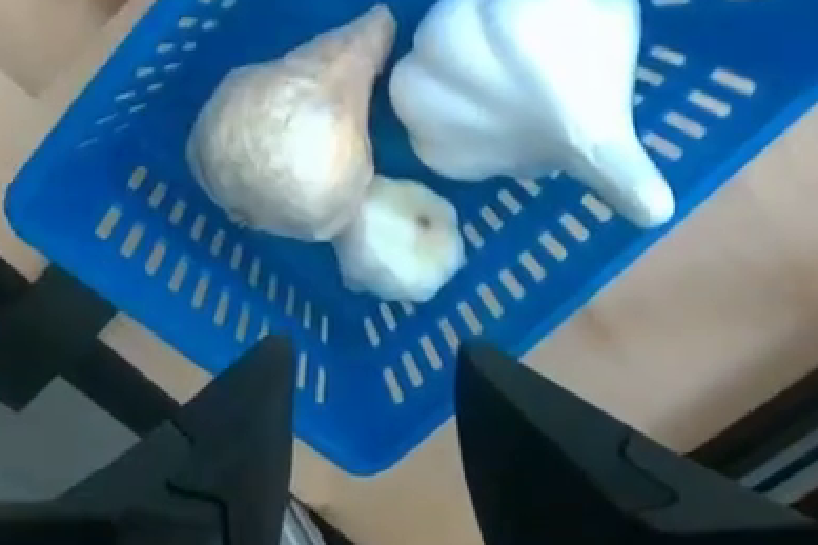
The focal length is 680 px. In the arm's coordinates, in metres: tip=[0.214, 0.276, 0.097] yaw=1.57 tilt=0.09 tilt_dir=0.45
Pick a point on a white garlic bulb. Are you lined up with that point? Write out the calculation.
White garlic bulb: pixel (278, 144)
Going straight down, the gripper lands at: (353, 219)
Error right in the image ≈ -0.017 m
Error up in the image ≈ 0.021 m
Image right, in the arm's axes = (cos(yaw), sin(yaw)) = (cos(1.57), sin(1.57)) = (0.001, 1.000)
Image up, in the arm's axes = (-sin(yaw), cos(yaw)) = (-1.000, 0.001)
Move = error right × image right + error up × image up = -0.017 × (0.001, 1.000) + 0.021 × (-1.000, 0.001) = (-0.021, -0.017) m
New position = tip + move = (0.214, 0.276) + (-0.021, -0.017) = (0.193, 0.259) m
Length of the move = √((-0.021)² + (-0.017)²) = 0.027 m
Lined up (within 0.02 m)? 0.027 ≥ 0.02, so no
